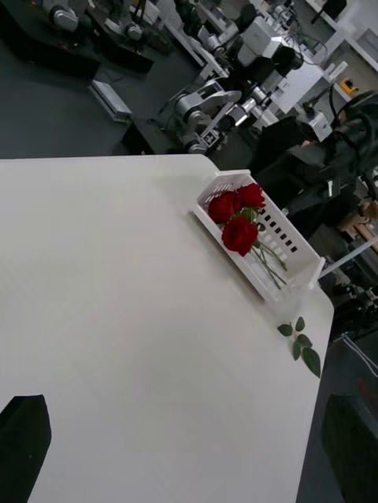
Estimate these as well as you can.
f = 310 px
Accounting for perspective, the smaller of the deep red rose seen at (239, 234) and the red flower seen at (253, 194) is the red flower.
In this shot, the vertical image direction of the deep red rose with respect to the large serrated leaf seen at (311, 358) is up.
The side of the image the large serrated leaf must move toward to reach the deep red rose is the left.
